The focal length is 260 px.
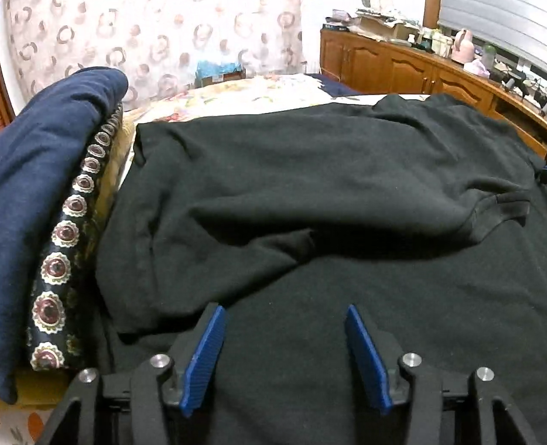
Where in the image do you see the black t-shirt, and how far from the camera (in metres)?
(332, 197), 0.148 metres

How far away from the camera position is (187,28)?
4.626ft

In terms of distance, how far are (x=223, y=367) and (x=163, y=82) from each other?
202.2cm

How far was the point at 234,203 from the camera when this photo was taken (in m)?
0.148

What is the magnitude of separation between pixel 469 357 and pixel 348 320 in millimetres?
75

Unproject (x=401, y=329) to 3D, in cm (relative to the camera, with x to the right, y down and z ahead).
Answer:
(6.4, 5.3, 11.3)

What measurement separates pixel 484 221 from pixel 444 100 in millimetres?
227

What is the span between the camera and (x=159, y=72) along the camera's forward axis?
5.068 ft

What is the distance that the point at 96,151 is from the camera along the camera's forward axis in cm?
15.1

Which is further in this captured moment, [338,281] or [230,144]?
[230,144]

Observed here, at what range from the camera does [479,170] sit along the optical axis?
18.8cm

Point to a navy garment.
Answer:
[12, 214]

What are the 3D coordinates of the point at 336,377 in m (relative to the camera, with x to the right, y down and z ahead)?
(0.027, 0.066, 0.096)

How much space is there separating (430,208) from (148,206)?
0.171 m

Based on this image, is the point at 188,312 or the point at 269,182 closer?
the point at 188,312

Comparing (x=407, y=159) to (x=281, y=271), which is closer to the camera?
(x=281, y=271)

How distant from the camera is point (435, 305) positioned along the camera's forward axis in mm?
121

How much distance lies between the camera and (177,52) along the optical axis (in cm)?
150.4

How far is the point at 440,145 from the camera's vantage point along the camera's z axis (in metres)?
0.208
